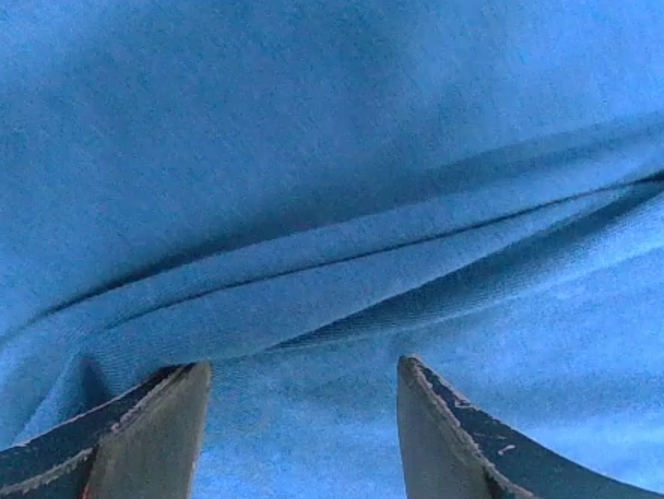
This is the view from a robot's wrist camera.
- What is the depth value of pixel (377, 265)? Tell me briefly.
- Pixel (377, 265) is at a depth of 133 millimetres.
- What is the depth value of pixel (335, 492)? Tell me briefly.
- Pixel (335, 492) is at a depth of 177 millimetres.
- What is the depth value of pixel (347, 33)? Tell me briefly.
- Pixel (347, 33) is at a depth of 115 millimetres.
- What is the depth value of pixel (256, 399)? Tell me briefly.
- Pixel (256, 399) is at a depth of 153 millimetres.
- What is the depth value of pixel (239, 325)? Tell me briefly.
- Pixel (239, 325) is at a depth of 131 millimetres.
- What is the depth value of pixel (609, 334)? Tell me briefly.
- Pixel (609, 334) is at a depth of 163 millimetres.
